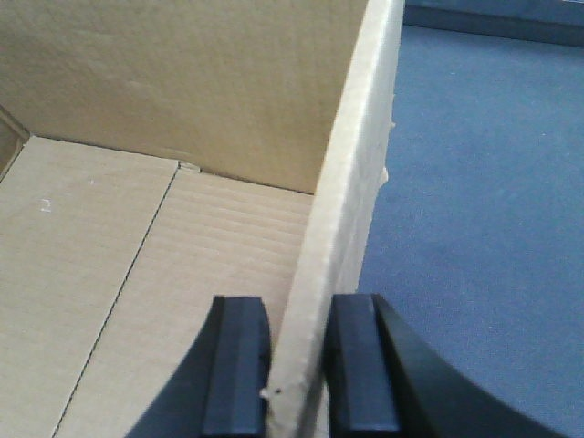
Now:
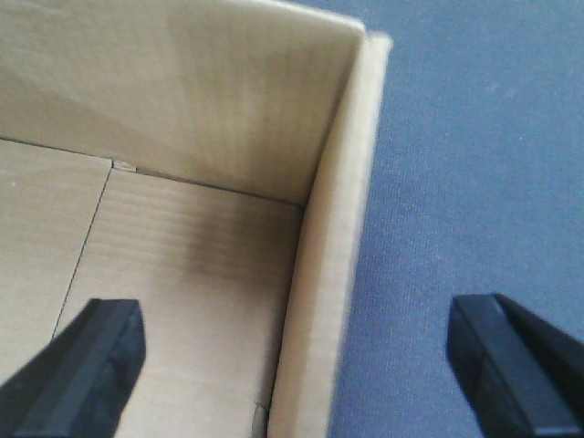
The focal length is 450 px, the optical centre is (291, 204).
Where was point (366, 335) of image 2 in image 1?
[423, 338]
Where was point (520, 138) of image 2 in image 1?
[534, 224]
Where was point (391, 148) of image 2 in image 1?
[441, 225]
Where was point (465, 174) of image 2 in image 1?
[494, 244]
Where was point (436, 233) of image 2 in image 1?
[473, 279]
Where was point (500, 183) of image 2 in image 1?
[519, 251]
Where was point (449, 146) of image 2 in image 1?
[482, 226]
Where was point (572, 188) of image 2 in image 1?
[574, 257]
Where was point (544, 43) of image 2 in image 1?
[552, 166]
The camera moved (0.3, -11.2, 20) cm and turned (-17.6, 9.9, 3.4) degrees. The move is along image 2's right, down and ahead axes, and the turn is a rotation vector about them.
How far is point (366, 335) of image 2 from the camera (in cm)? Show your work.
Match in image 1: (423, 338)
Lens distortion: small
Corrected for the turn = (423, 338) rotated by (17.6, -9.9, -3.4) degrees = (341, 189)
Disparity in y = 189 − 335 = -146 px
Pixels from centre = 189 − 204 = -15 px
Depth = (focal length × move down − pixels from centre × move ahead) ÷ disparity = (450 × (-11.2) − (-15) × 20) ÷ (-146) = (-5040 − (-300)) ÷ (-146) = -4740 ÷ (-146) = 32.5 cm
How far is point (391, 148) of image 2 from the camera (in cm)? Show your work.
Match in image 1: (441, 225)
Lens distortion: small
Corrected for the turn = (441, 225) rotated by (17.6, -9.9, -3.4) degrees = (359, 79)
Disparity in y = 79 − 148 = -69 px
Pixels from centre = 79 − 204 = -125 px
Depth = (focal length × move down − pixels from centre × move ahead) ÷ disparity = (450 × (-11.2) − (-125) × 20) ÷ (-69) = (-5040 − (-2500)) ÷ (-69) = -2540 ÷ (-69) = 36.8 cm
